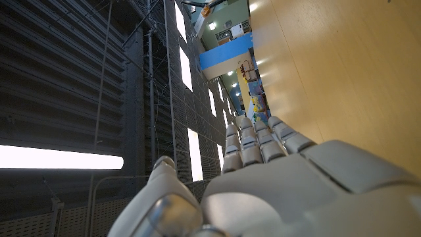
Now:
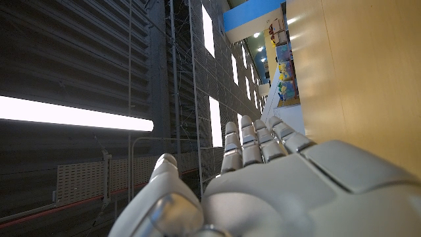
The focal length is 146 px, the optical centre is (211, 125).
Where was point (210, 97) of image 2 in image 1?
[189, 129]
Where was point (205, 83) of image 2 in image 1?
[183, 116]
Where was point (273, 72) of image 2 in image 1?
[248, 105]
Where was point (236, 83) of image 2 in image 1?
[214, 115]
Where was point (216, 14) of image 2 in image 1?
[192, 55]
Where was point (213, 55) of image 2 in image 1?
[191, 90]
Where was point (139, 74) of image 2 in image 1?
[112, 107]
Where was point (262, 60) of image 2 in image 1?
[237, 94]
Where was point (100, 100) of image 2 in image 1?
[61, 136]
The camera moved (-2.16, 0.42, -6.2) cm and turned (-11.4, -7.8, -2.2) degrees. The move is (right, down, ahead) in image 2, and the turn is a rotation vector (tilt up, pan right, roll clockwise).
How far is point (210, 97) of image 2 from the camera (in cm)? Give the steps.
Match in image 1: (189, 129)
Lens distortion: small
Corrected for the turn = (189, 129) rotated by (11.4, 7.8, 2.2) degrees = (209, 99)
Shift in y = 99 - 97 = 2 px, too small to triangulate
Depth by eye: about 358.0 cm
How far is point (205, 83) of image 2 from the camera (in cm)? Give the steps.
Match in image 1: (183, 116)
Lens distortion: small
Corrected for the turn = (183, 116) rotated by (11.4, 7.8, 2.2) degrees = (204, 86)
Shift in y = 86 - 83 = 3 px, too small to triangulate
Depth by eye: about 344.0 cm
